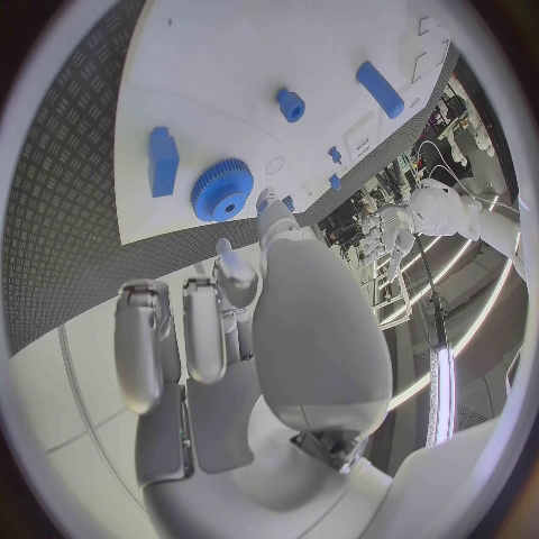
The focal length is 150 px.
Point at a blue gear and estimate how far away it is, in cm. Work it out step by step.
Location: (225, 188)
Opposite edges: (210, 166), (234, 215)
Span in pixels = √((234 - 210)² + (215 - 166)²) = 55 px
Actual span ≈ 4.5 cm
Depth = focal length · actual span / span in pixels = 150 · 4.5 / 55 = 12.3 cm
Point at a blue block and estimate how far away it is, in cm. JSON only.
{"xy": [163, 152], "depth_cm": 5.4}
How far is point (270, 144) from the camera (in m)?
0.121
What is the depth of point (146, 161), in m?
0.068
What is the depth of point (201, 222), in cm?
17.0
